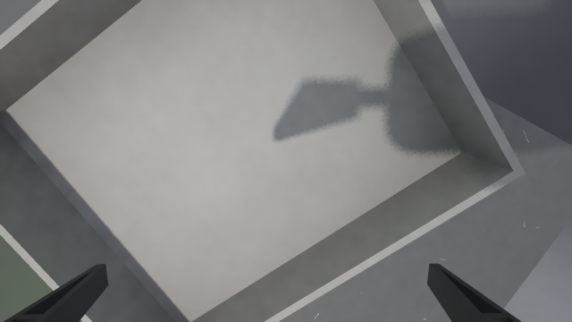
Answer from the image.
The bin near x=234, y=148 is at a depth of twenty-five centimetres.
Of pixel x=332, y=71 and pixel x=397, y=289, the camera is farther from pixel x=397, y=289.
The camera depth at pixel x=227, y=240 is twenty-seven centimetres.
The depth of pixel x=363, y=214 is twenty-six centimetres.
Checking pixel x=416, y=11 against pixel x=533, y=160, the one with less depth is pixel x=416, y=11.
Between pixel x=533, y=160 and the bin near x=234, y=148, the distance is twenty-three centimetres.
Pixel x=88, y=207 sits twenty-six centimetres from the camera.
